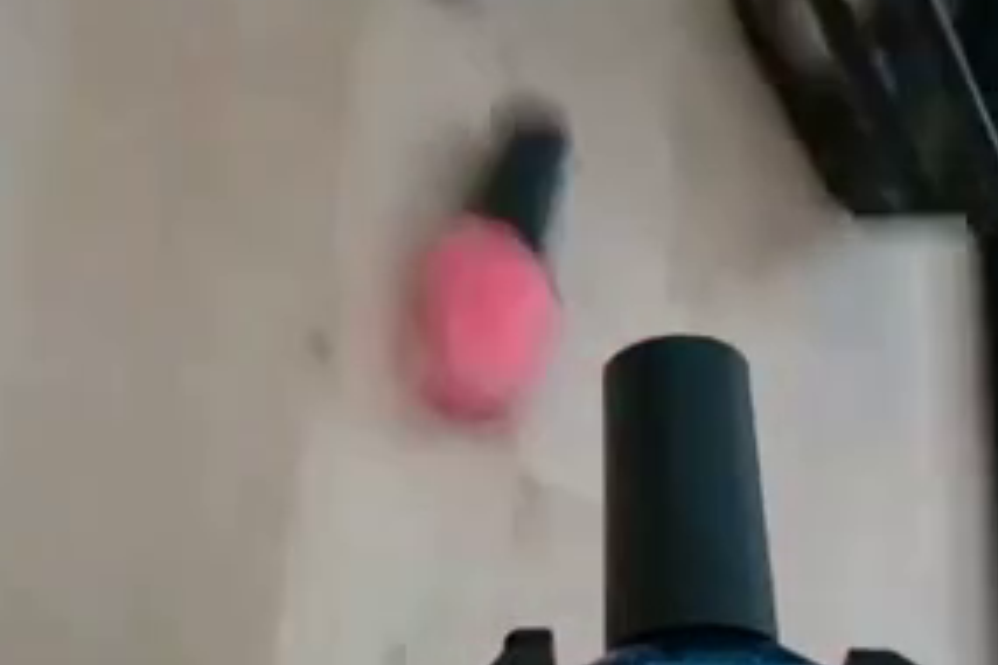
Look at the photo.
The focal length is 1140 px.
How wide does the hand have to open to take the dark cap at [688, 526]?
0.014 m.
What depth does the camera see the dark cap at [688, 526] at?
0.102 m.
